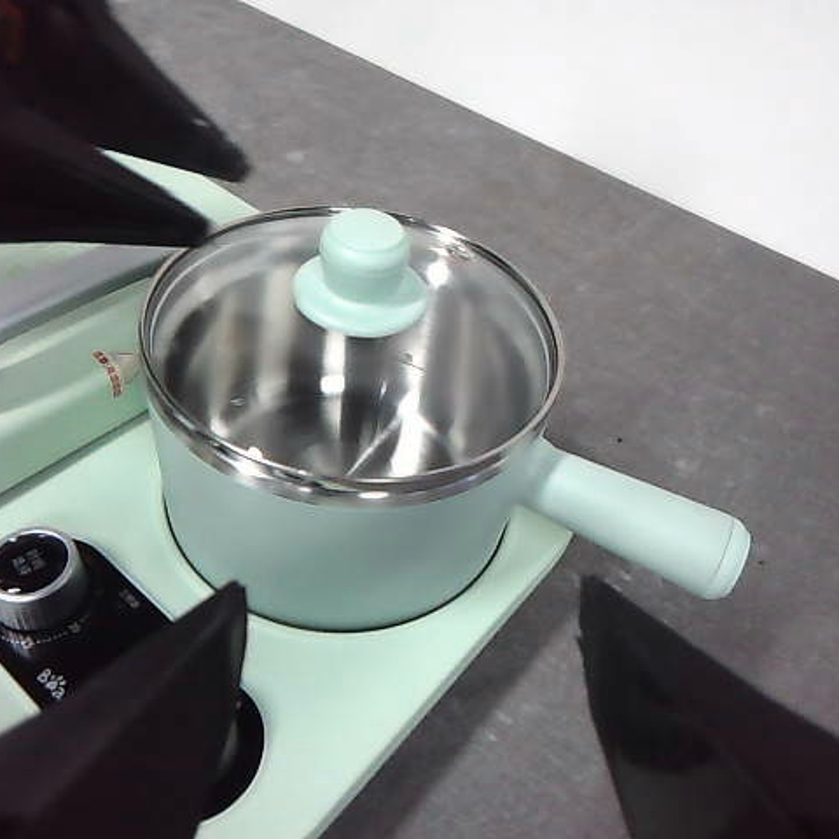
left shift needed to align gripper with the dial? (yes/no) yes
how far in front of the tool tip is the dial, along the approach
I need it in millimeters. Estimated 139 millimetres.
